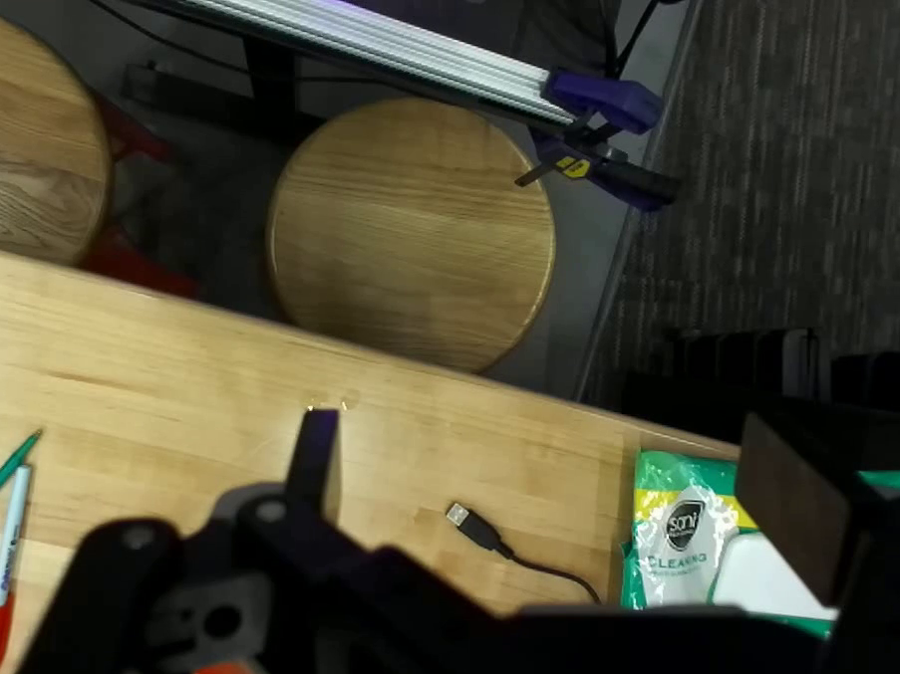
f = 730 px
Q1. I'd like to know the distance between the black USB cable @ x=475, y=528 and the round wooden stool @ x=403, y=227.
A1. About 39 centimeters.

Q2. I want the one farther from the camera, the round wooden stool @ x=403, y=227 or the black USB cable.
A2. The round wooden stool.

